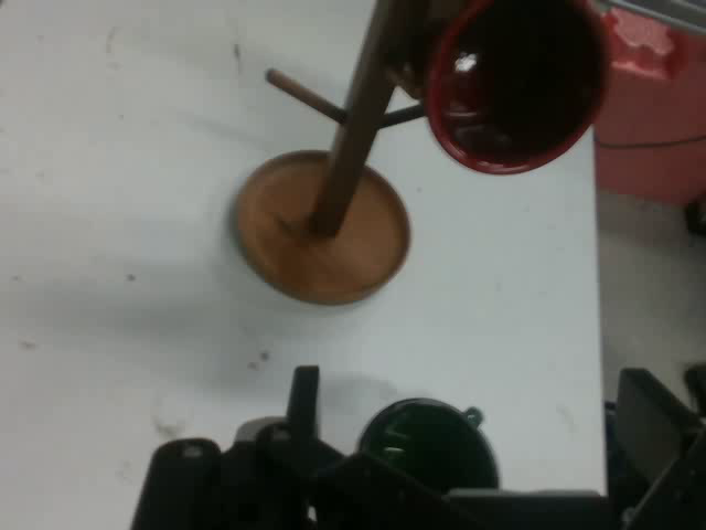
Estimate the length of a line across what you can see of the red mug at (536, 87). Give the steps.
Real size ~ 9.6 cm
Endpoints: (426, 87), (605, 87)
Size in the image = 605 - 426 = 179 px
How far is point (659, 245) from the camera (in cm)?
148.0
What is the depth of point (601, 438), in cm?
53.6
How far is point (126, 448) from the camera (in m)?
0.446
